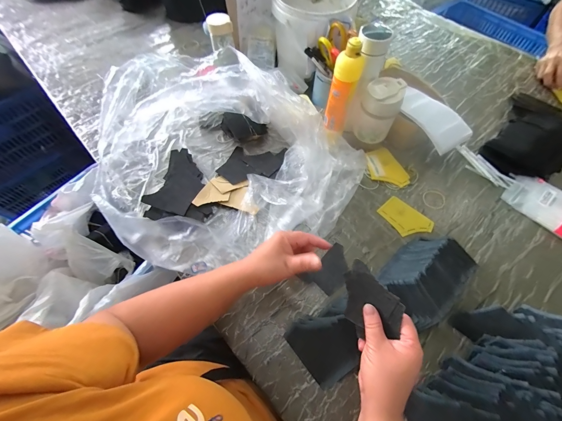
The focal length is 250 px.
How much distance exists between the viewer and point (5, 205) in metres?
1.123

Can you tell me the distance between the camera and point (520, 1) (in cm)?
147.4

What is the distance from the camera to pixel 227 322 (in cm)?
43.6

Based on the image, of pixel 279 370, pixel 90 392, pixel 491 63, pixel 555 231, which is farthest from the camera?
pixel 491 63

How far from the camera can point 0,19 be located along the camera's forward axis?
0.828 m

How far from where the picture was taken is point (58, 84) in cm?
70.9

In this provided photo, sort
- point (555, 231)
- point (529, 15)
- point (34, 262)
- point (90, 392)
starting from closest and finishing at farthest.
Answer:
point (90, 392) < point (555, 231) < point (34, 262) < point (529, 15)

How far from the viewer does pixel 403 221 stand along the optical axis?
1.776 feet

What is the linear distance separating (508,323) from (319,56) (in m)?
0.651

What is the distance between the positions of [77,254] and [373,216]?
29.70 inches

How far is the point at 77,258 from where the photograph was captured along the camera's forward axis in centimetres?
67.3

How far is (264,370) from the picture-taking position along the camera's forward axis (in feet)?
1.322

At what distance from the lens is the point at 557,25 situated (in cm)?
76.8

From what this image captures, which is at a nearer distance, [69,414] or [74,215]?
[69,414]

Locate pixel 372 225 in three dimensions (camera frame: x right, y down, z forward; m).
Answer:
(0.193, 0.032, 0.535)

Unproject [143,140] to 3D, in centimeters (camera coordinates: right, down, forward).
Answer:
(-32.8, -16.7, 60.2)

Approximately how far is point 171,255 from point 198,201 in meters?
0.121

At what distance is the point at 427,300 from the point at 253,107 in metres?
0.482

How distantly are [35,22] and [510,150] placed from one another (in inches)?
59.63

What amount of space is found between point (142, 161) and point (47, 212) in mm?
385

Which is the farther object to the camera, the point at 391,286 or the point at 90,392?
the point at 391,286

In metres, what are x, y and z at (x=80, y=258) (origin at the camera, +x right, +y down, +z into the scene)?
(-0.535, 0.129, 0.674)

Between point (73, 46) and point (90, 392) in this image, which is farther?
point (73, 46)
